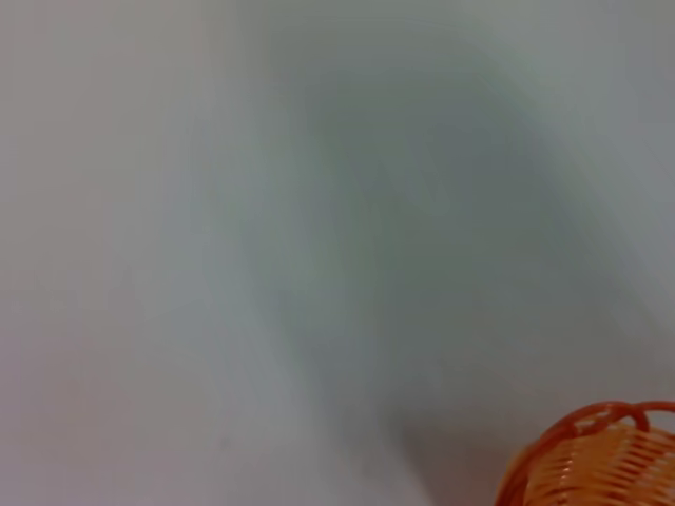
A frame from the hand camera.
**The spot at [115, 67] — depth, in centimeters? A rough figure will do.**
26

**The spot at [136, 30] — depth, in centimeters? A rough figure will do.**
27

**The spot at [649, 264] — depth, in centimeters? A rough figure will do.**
28

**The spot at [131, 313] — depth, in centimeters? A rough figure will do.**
23

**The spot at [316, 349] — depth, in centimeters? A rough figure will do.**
24

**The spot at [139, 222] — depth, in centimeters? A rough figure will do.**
24

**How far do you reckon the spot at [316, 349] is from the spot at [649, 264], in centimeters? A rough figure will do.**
15

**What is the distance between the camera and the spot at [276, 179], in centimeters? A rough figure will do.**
26

